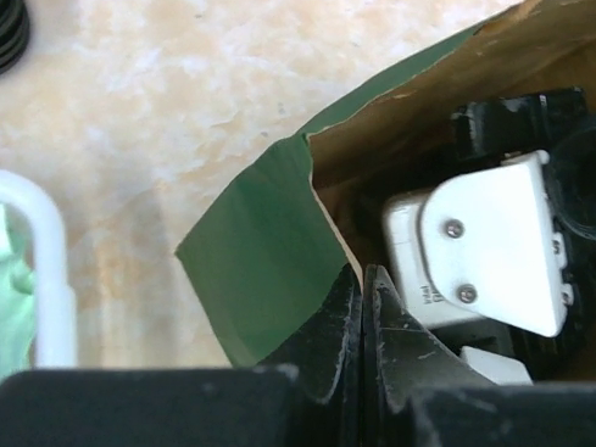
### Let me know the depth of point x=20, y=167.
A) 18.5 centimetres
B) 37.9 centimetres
B

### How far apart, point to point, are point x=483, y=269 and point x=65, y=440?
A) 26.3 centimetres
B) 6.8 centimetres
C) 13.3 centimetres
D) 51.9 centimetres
C

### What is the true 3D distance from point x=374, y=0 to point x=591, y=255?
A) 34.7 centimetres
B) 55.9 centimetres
A

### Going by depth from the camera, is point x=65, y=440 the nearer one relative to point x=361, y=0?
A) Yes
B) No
A

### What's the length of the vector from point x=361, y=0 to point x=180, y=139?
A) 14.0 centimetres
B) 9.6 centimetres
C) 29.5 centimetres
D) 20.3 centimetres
D

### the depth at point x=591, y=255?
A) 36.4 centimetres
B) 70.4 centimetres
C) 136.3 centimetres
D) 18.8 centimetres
D

